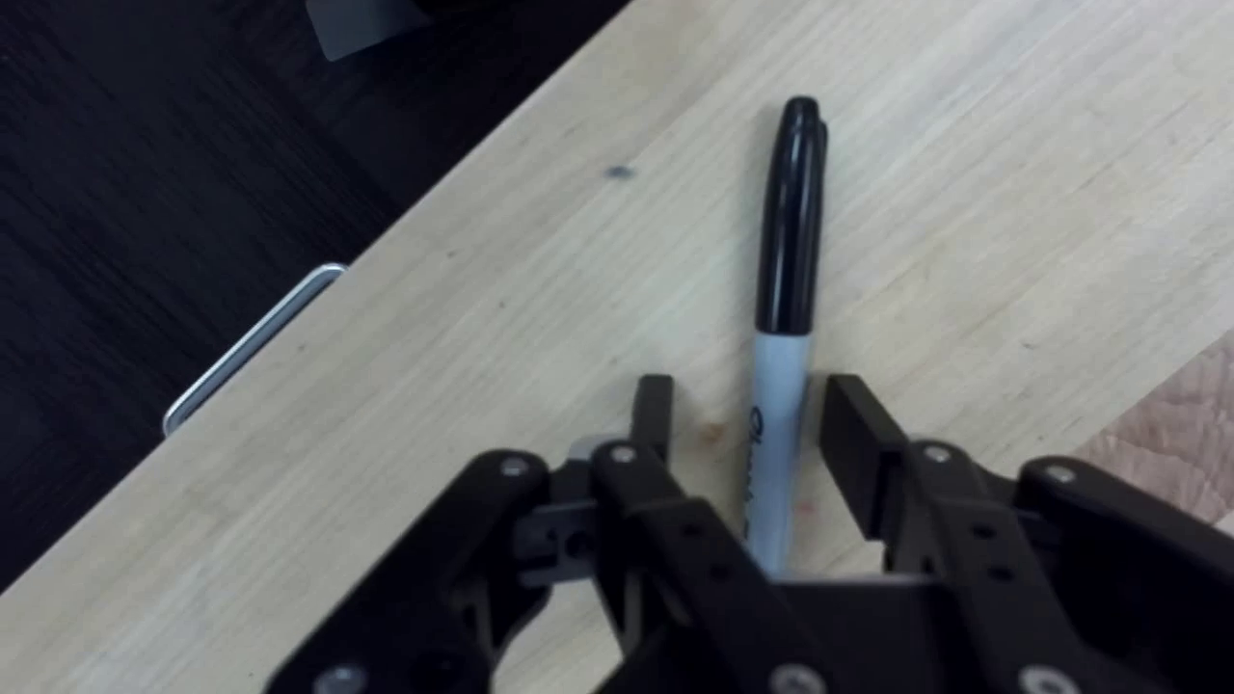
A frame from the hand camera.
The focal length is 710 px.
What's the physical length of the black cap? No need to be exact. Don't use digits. Five centimetres
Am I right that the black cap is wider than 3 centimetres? No
